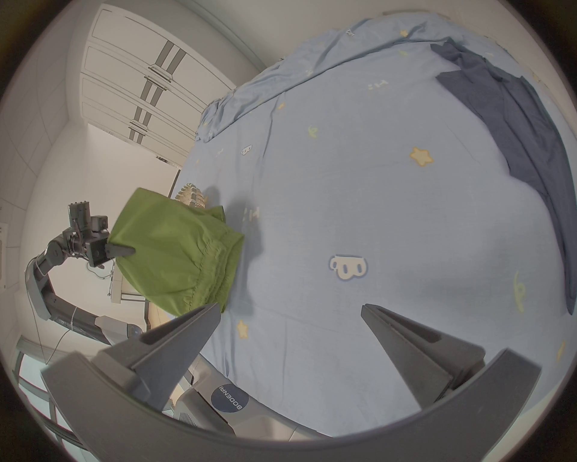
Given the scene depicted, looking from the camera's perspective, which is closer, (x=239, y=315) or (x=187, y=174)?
(x=239, y=315)

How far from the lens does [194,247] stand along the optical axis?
256 millimetres

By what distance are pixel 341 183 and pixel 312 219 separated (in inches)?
3.03

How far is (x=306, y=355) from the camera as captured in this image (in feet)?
0.624

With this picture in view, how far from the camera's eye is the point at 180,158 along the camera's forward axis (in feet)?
5.576

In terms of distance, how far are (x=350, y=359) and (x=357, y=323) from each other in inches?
2.03

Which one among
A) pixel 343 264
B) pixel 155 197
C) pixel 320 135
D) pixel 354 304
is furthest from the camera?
pixel 320 135

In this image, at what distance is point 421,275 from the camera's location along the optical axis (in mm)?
145

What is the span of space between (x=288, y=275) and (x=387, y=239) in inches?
6.15

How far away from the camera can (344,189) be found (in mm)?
234

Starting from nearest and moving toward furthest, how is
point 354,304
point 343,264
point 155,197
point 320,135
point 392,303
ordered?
point 392,303
point 354,304
point 343,264
point 155,197
point 320,135

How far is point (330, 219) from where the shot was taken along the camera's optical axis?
9.22 inches

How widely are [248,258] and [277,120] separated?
0.408 m

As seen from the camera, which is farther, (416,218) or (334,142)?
(334,142)

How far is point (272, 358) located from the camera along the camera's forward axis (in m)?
0.216

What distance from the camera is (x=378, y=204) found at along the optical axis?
0.649 ft

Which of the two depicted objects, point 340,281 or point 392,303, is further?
point 340,281

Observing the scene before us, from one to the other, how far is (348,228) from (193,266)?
27.4 cm

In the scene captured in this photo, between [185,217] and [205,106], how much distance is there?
138.7 centimetres

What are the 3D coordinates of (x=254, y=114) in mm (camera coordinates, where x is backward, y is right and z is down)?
(-529, -134, -468)

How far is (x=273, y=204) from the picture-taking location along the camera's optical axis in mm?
312

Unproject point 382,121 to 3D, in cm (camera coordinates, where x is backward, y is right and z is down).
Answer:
(-22.2, 17.5, -20.2)

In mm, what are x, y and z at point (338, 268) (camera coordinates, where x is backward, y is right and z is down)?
(-207, 70, 51)
